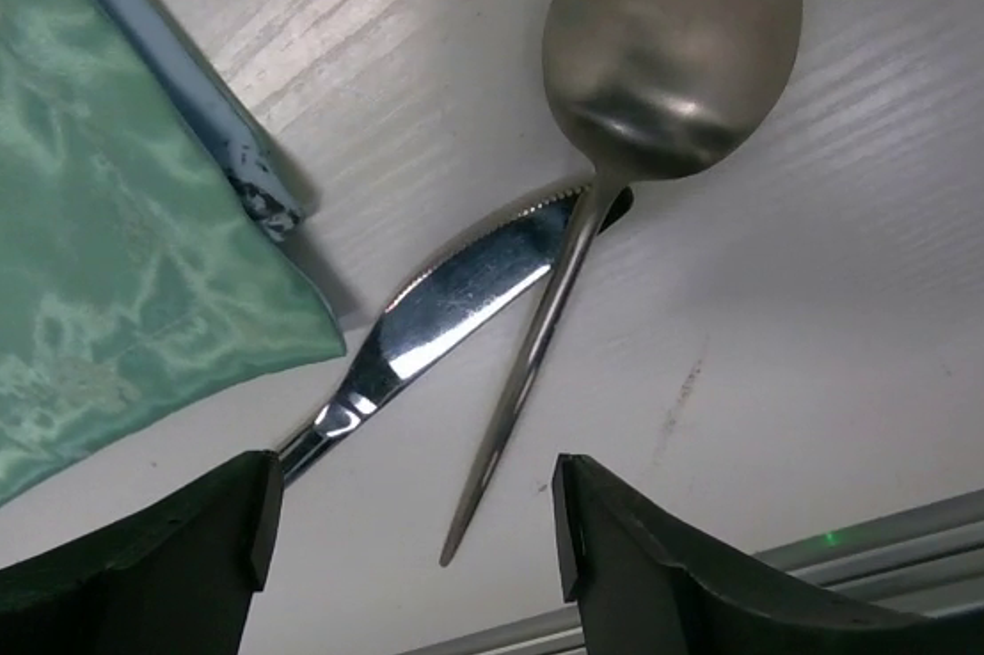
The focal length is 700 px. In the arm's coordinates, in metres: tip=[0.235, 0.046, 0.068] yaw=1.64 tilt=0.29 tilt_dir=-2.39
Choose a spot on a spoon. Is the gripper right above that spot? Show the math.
Spoon: at (668, 55)
Where the gripper would land: (460, 329)
Offset right in the picture ≈ 0.042 m
Offset up in the picture ≈ 0.074 m
Picture right, in the arm's axes = (cos(yaw), sin(yaw)) = (cos(1.64), sin(1.64)) = (-0.069, 0.998)
Picture up, in the arm's axes = (-sin(yaw), cos(yaw)) = (-0.998, -0.069)
Move = offset right × picture right + offset up × picture up = 0.042 × (-0.069, 0.998) + 0.074 × (-0.998, -0.069) = (-0.077, 0.037) m
Target = tip + move = (0.235, 0.046) + (-0.077, 0.037) = (0.158, 0.083) m
Length of the move = √((-0.077)² + 0.037²) = 0.085 m
Lined up (within 0.02 m)? 0.085 ≥ 0.02, so no
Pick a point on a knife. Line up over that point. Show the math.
Knife: at (503, 256)
Where the gripper would land: (460, 329)
Offset right in the picture ≈ 0.011 m
Offset up in the picture ≈ 0.023 m
Picture right, in the arm's axes = (cos(yaw), sin(yaw)) = (cos(1.64), sin(1.64)) = (-0.069, 0.998)
Picture up, in the arm's axes = (-sin(yaw), cos(yaw)) = (-0.998, -0.069)
Move = offset right × picture right + offset up × picture up = 0.011 × (-0.069, 0.998) + 0.023 × (-0.998, -0.069) = (-0.024, 0.009) m
Target = tip + move = (0.235, 0.046) + (-0.024, 0.009) = (0.211, 0.055) m
Length of the move = √((-0.024)² + 0.009²) = 0.026 m
Already lined up (within 0.02 m)? 0.026 ≥ 0.02, so no
